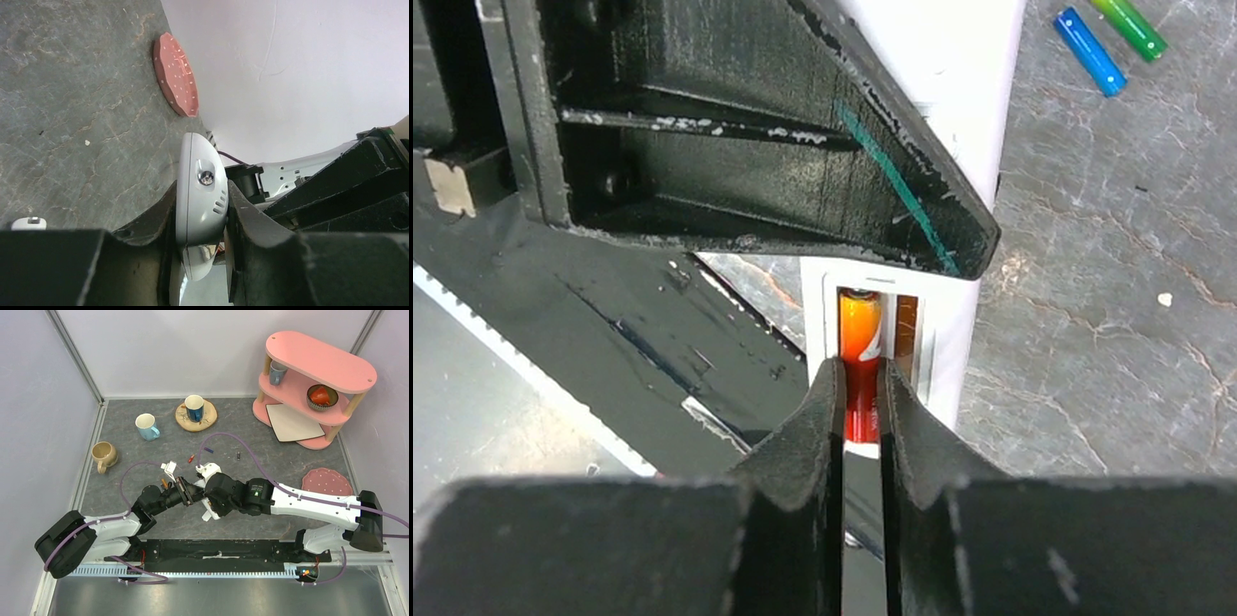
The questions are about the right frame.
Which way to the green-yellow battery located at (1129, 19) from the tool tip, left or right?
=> right
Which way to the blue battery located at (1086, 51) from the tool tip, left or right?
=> right
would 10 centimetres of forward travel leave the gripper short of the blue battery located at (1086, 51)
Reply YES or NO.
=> YES
